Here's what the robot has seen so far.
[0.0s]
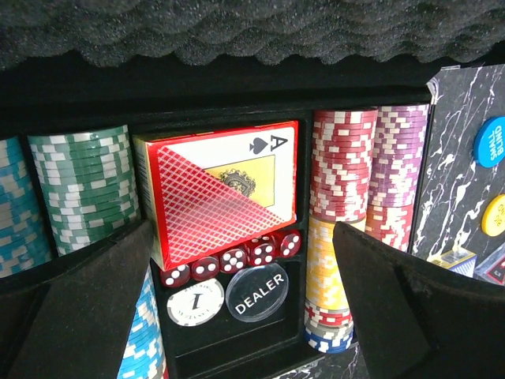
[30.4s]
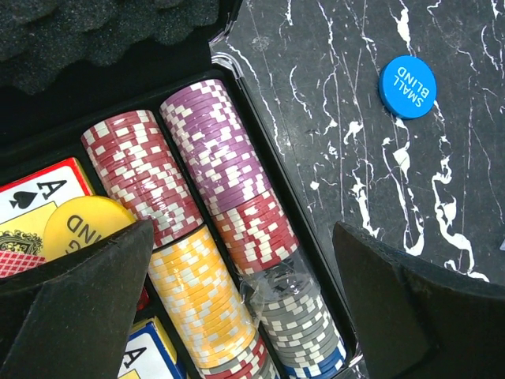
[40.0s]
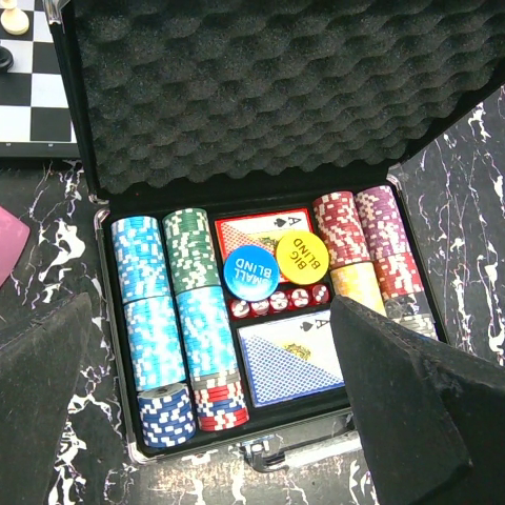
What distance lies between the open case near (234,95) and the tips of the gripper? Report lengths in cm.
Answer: 15.7 centimetres
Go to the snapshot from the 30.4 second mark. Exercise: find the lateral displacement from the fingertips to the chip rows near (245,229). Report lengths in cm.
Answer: right 0.1 centimetres
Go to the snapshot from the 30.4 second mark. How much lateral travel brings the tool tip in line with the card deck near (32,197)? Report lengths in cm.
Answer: left 10.8 centimetres
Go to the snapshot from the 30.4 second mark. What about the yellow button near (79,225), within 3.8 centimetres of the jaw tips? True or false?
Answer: false
